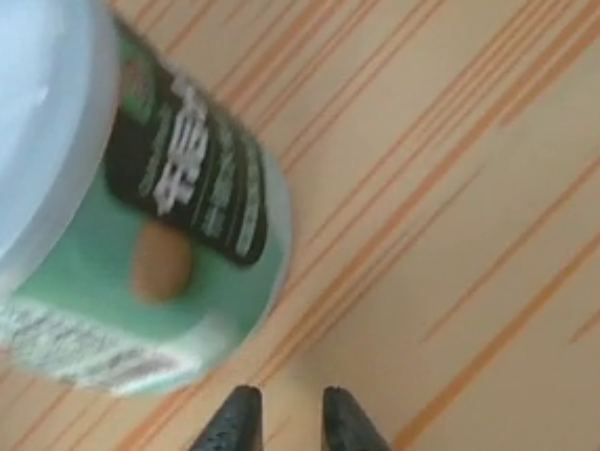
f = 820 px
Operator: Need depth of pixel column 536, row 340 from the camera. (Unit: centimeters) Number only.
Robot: 14.3
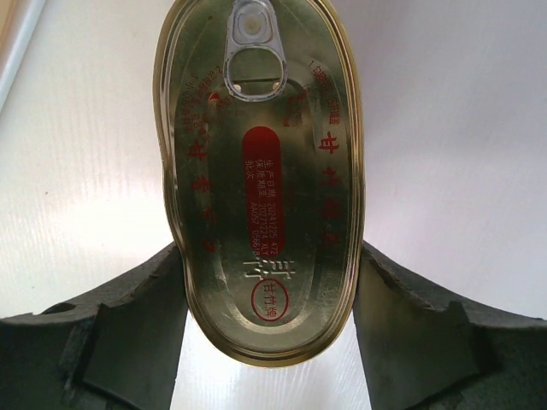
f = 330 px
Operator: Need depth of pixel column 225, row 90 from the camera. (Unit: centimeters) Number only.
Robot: 10.5
